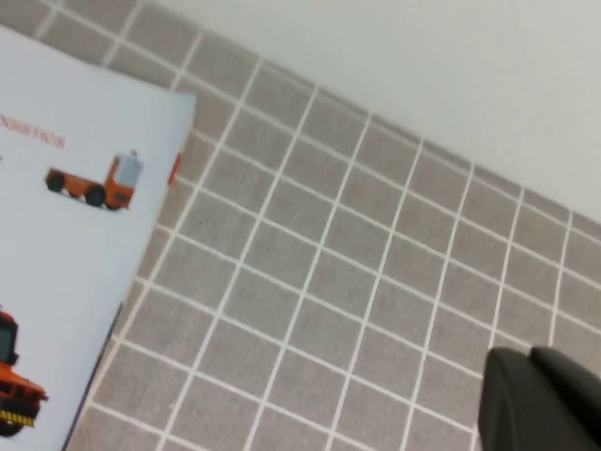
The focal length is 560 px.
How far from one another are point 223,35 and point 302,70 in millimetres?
69

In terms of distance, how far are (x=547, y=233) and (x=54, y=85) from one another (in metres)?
0.401

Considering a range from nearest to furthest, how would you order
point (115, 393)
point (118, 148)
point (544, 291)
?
point (115, 393)
point (118, 148)
point (544, 291)

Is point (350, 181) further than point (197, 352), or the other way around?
point (350, 181)

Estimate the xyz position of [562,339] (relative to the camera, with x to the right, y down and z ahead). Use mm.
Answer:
(207, 77, 443)

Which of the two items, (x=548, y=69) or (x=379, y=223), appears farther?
(x=379, y=223)

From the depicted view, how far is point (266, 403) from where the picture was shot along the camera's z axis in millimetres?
360

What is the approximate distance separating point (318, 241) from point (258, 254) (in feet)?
0.156

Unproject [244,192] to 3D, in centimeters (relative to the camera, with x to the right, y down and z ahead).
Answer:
(-3.7, -3.5, 41.2)

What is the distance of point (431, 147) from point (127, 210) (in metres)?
0.254

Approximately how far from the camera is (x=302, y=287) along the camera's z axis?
39.7 cm

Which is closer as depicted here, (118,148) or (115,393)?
(115,393)

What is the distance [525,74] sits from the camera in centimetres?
38.9

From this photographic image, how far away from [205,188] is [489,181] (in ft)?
0.796

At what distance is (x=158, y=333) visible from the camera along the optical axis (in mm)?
357

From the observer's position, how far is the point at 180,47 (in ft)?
1.439

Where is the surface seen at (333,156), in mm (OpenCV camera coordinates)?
(30, -67, 446)

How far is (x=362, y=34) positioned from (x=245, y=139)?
113 millimetres

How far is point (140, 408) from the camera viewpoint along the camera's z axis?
0.338 meters

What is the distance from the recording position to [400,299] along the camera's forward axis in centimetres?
41.6

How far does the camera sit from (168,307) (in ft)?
1.197

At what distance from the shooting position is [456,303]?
1.407 ft

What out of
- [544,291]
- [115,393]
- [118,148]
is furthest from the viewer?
[544,291]
